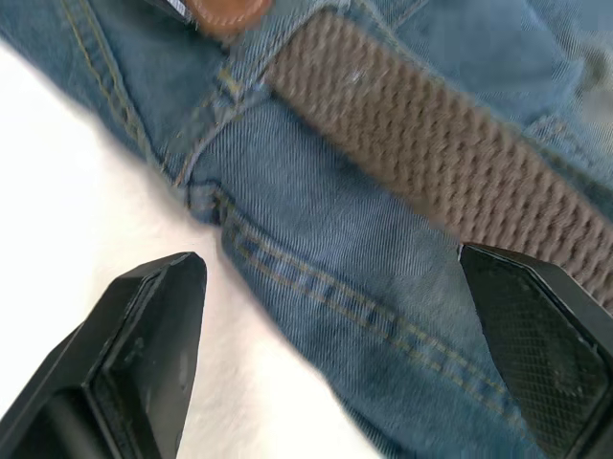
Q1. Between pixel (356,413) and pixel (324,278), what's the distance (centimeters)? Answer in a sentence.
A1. Pixel (356,413) and pixel (324,278) are 5.0 cm apart.

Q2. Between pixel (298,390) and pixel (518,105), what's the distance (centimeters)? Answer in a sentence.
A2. Pixel (298,390) and pixel (518,105) are 13.9 cm apart.

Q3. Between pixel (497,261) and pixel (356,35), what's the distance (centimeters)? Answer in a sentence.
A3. Pixel (497,261) and pixel (356,35) are 8.3 cm apart.

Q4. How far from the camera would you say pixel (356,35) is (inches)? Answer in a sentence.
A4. The depth of pixel (356,35) is 4.7 in.

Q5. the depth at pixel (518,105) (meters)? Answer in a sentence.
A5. The distance between the lens and pixel (518,105) is 0.148 m.

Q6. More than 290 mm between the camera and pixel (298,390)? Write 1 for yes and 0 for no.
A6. 0

